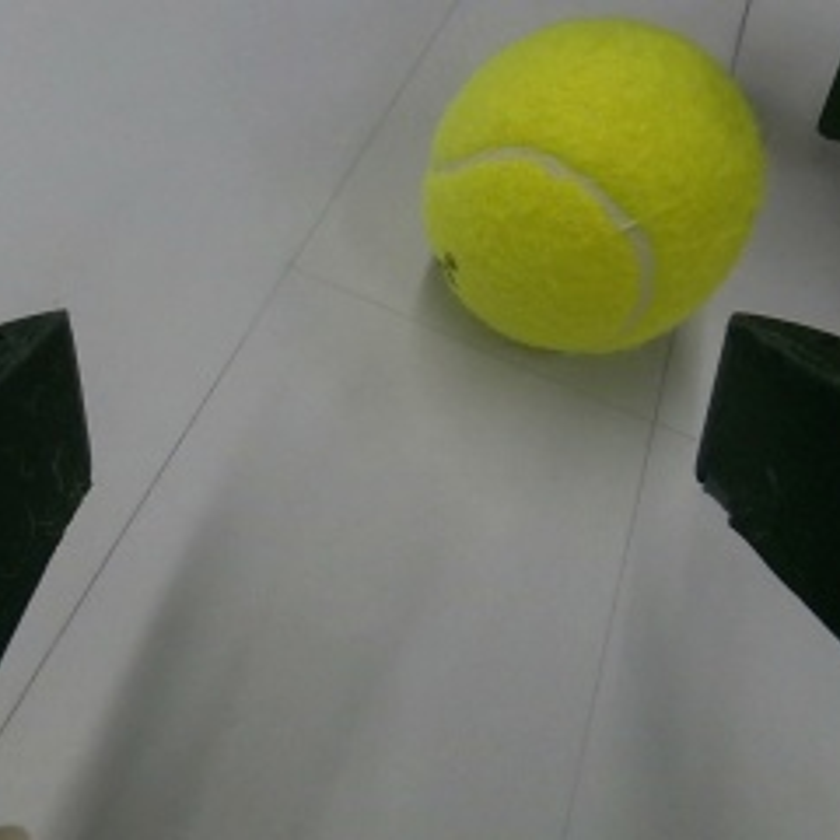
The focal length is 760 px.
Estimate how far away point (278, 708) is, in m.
0.131
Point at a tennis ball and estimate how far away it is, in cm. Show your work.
Position in the image: (596, 159)
Edges: (425, 185), (761, 185)
Apparent size = 761 - 425 = 336 px
Actual size ≈ 6.3 cm
Distance from the camera = focal length * actual size / apparent size = 760 * 6.3 / 336 = 14.2 cm
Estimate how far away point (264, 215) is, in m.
0.190
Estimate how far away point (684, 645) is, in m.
0.148
